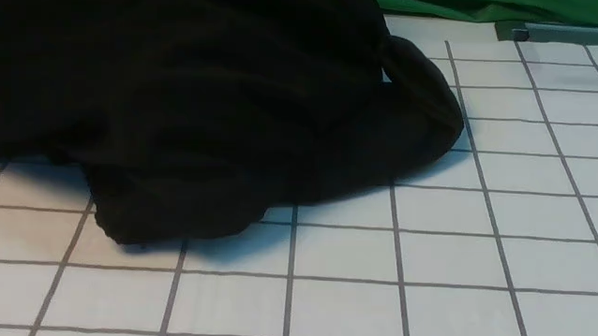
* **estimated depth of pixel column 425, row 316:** 34.0 cm
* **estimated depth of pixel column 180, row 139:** 34.9 cm
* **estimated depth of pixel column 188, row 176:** 35.0 cm
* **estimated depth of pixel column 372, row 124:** 41.8 cm
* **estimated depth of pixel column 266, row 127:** 36.7 cm
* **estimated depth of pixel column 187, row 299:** 34.3 cm
